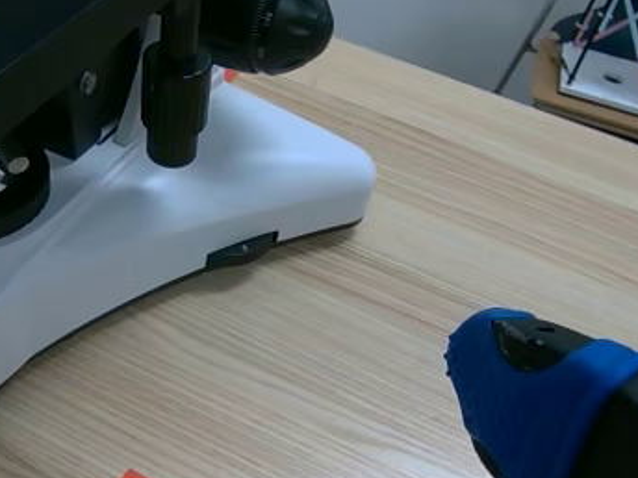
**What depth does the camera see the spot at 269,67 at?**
31.6 centimeters

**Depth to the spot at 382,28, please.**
148.8 centimeters

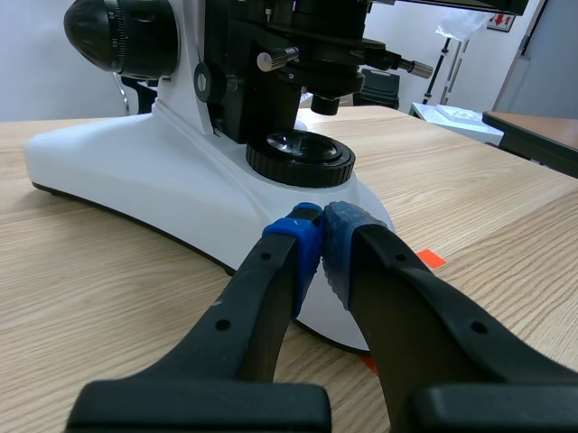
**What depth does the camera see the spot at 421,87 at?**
257.4 centimeters

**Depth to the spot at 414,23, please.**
226.6 centimeters

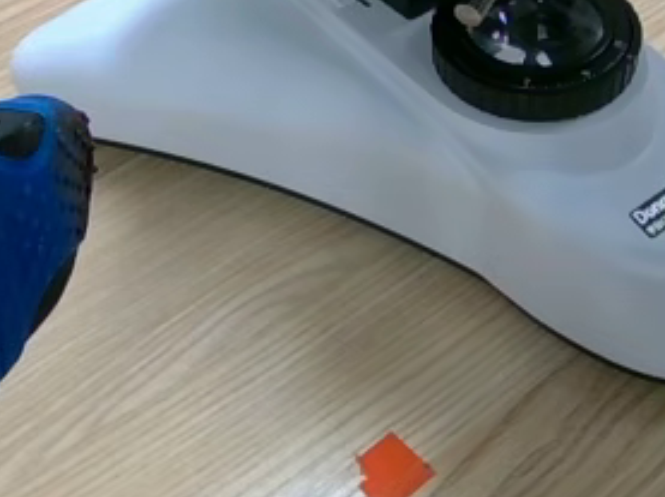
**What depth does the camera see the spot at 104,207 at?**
37.2 centimeters

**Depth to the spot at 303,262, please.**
34.5 centimeters

